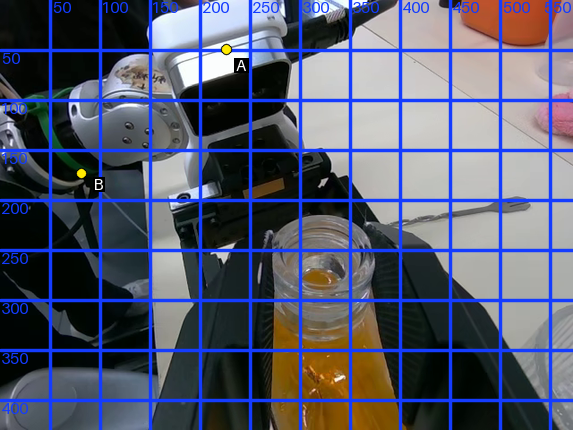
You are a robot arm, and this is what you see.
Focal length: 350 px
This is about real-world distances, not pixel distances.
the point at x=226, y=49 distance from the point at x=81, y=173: 18.2 cm
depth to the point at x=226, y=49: 10.7 cm
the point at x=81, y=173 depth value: 24.0 cm
